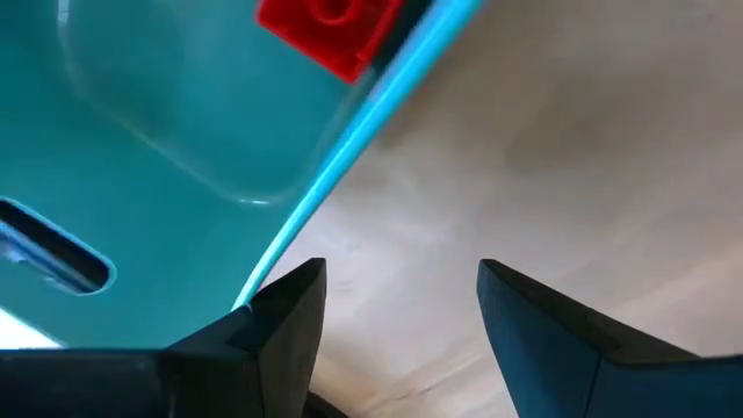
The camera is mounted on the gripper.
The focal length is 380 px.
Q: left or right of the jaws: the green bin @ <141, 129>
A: Left
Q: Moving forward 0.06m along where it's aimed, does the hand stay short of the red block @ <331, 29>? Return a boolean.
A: False
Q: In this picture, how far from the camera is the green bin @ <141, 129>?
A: About 0.163m
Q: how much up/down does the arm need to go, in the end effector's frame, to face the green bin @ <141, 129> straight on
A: Up by 0.034m
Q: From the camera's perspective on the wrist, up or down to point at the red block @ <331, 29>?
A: Up
